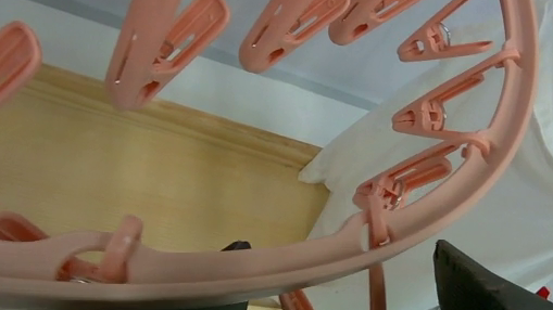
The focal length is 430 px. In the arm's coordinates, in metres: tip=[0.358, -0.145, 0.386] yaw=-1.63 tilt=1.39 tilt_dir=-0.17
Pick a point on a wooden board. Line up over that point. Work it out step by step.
Wooden board: pixel (145, 173)
Where the gripper would land: (338, 251)
Gap right in the picture ≈ -0.054 m
Gap up in the picture ≈ 0.200 m
Picture right, in the arm's axes = (cos(yaw), sin(yaw)) = (cos(-1.63), sin(-1.63)) = (-0.059, -0.998)
Picture up, in the arm's axes = (-sin(yaw), cos(yaw)) = (0.998, -0.059)
Move = gap right × picture right + gap up × picture up = -0.054 × (-0.059, -0.998) + 0.200 × (0.998, -0.059) = (0.203, 0.042) m
Target = tip + move = (0.358, -0.145) + (0.203, 0.042) = (0.561, -0.103) m
Distance to move = √(0.203² + 0.042²) = 0.207 m
Lined up to begin with (within 0.02 m)? 0.207 ≥ 0.02, so no
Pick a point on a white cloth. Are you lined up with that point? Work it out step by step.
White cloth: pixel (505, 208)
Where the gripper would land: (338, 251)
Gap right in the picture ≈ 0.166 m
Gap up in the picture ≈ 0.082 m
Picture right, in the arm's axes = (cos(yaw), sin(yaw)) = (cos(-1.63), sin(-1.63)) = (-0.059, -0.998)
Picture up, in the arm's axes = (-sin(yaw), cos(yaw)) = (0.998, -0.059)
Move = gap right × picture right + gap up × picture up = 0.166 × (-0.059, -0.998) + 0.082 × (0.998, -0.059) = (0.072, -0.171) m
Target = tip + move = (0.358, -0.145) + (0.072, -0.171) = (0.430, -0.316) m
Distance to move = √(0.072² + (-0.171)²) = 0.186 m
Lined up (within 0.02 m)? 0.186 ≥ 0.02, so no
